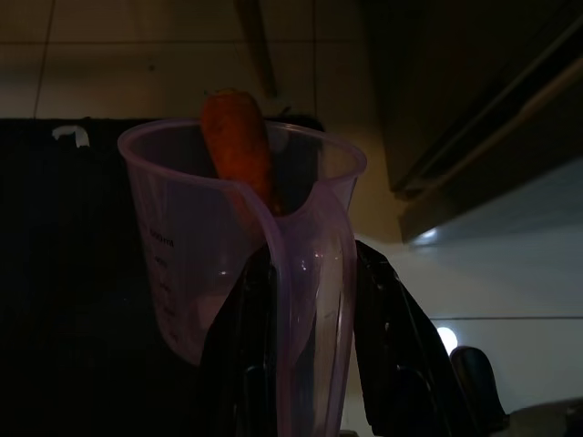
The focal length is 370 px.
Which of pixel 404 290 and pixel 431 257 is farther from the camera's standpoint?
pixel 431 257

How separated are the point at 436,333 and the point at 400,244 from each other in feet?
1.933

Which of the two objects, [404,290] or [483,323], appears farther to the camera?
[483,323]

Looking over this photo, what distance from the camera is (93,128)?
705 mm

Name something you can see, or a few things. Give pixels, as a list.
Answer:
- carrot [240,147]

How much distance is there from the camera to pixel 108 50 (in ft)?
2.658

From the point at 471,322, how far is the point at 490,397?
0.112m

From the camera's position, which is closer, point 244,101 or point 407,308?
point 407,308

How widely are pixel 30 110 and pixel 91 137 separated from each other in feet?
0.543

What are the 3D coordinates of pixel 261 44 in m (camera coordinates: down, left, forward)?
(-0.287, 0.054, 0.611)

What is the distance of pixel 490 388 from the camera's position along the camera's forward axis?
1.856 ft

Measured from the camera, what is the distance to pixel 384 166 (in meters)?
0.688

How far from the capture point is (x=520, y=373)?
59.1 cm

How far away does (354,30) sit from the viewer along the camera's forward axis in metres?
0.794

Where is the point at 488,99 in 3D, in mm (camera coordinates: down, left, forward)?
(-105, -172, 327)

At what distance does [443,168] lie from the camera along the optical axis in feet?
1.645

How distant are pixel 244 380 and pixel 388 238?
606 millimetres

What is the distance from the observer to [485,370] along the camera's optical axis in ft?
1.894
